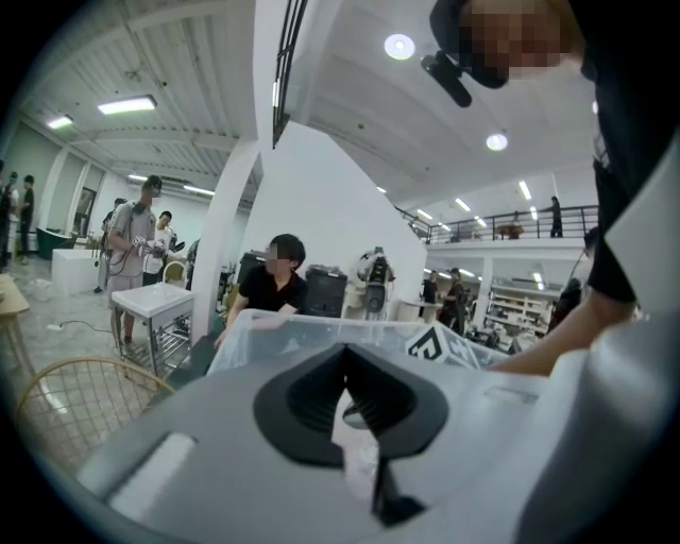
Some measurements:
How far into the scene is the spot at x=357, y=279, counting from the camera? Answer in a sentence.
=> The range from the camera to the spot at x=357, y=279 is 3.08 m.
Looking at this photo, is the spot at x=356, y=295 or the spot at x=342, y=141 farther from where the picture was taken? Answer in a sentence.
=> Comparing the spot at x=356, y=295 with the spot at x=342, y=141, the object at greater depth is the spot at x=342, y=141.
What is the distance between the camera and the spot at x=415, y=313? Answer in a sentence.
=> From the lens, the spot at x=415, y=313 is about 3.14 m away.
